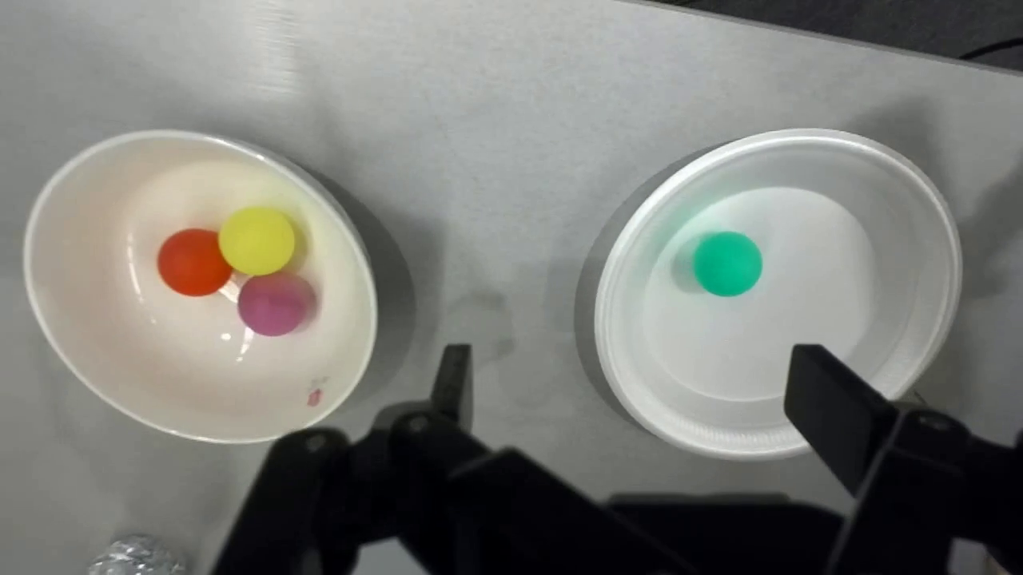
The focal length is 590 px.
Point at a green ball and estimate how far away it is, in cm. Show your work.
Pixel: (726, 263)
Edges: (727, 231), (727, 296)
Size in the image = 296 - 231 = 65 px
Actual size ~ 3.9 cm
Distance from the camera = focal length * actual size / size in the image = 590 * 3.9 / 65 = 35.4 cm
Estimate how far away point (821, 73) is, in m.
0.339
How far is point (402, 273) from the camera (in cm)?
38.1
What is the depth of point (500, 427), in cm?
43.1
